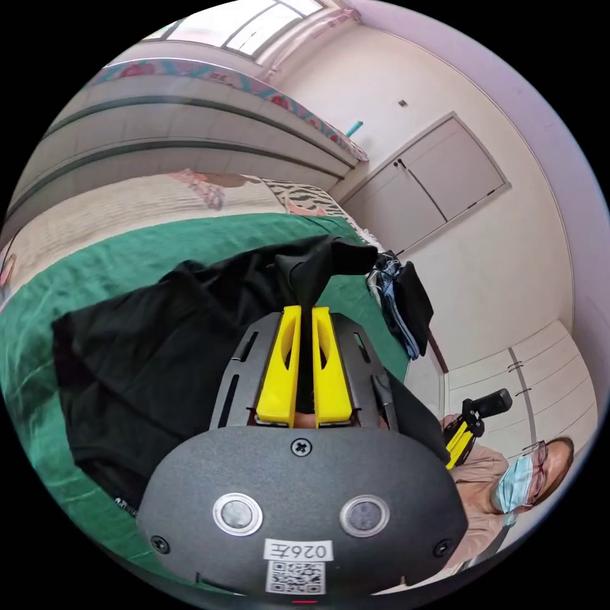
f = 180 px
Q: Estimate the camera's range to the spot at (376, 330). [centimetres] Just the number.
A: 69.7
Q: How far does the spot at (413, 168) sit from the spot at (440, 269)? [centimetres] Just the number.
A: 137.8
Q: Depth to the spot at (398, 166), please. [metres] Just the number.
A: 1.657
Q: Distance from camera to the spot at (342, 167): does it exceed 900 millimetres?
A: Yep
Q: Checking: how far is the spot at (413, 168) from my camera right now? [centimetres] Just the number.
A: 158.5
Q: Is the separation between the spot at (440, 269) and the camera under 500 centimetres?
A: Yep
